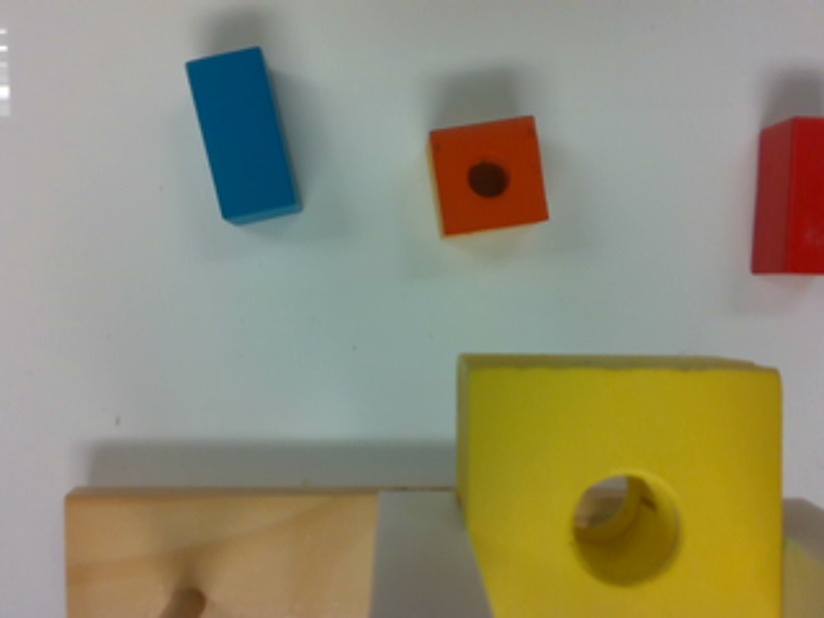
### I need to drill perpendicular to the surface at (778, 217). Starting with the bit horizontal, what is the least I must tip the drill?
6 degrees

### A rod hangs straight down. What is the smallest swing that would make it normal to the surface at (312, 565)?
2 degrees

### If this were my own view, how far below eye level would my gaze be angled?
87 degrees

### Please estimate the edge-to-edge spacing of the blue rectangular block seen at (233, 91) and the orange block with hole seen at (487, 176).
5.2 cm

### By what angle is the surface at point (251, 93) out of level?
1 degree

